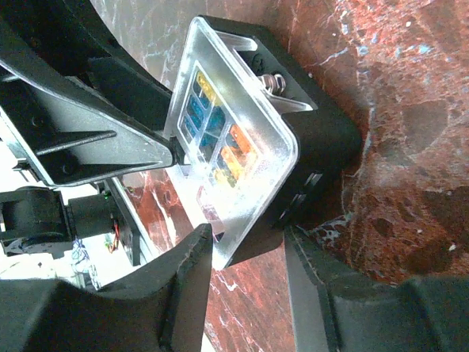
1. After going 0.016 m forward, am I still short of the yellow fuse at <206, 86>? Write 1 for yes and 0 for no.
1
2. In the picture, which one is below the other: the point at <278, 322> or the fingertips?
the point at <278, 322>
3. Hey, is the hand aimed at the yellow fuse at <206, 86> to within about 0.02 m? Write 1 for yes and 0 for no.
0
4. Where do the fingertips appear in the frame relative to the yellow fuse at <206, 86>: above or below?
below
